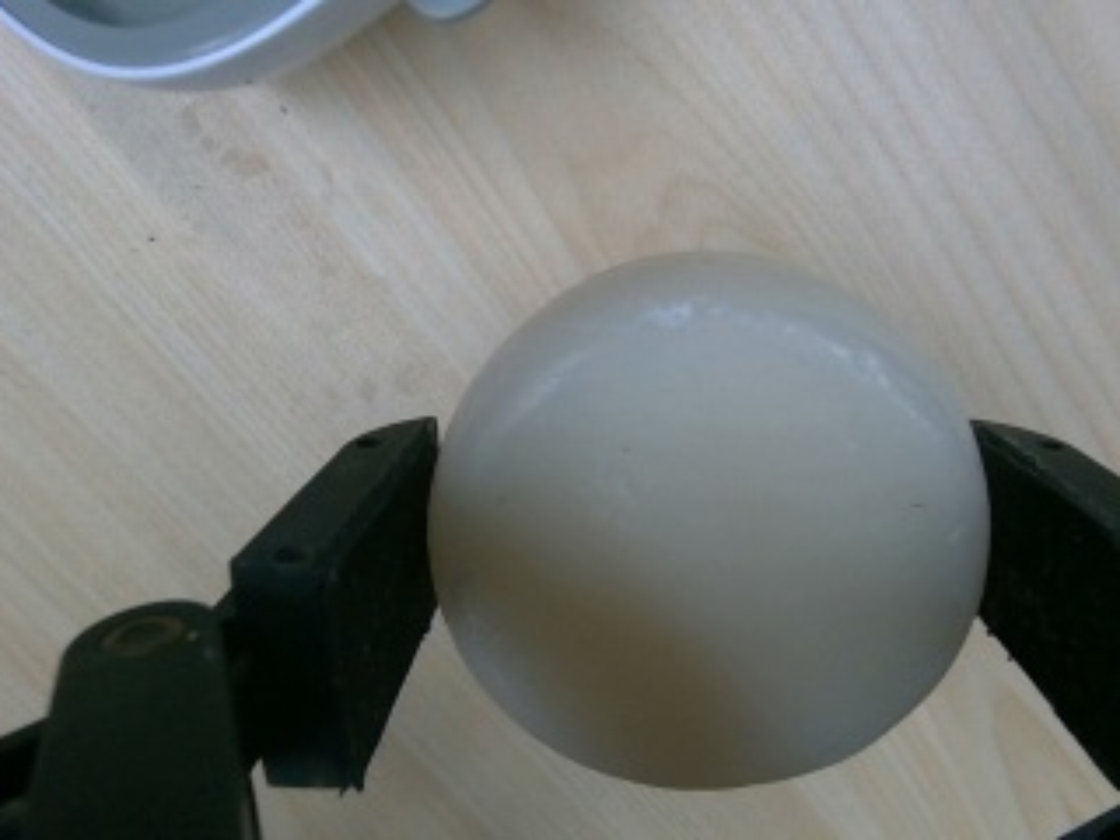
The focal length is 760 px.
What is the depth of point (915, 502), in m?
0.078
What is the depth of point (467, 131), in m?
0.168
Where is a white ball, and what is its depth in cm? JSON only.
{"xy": [708, 537], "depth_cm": 7.9}
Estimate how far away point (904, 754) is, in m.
0.221
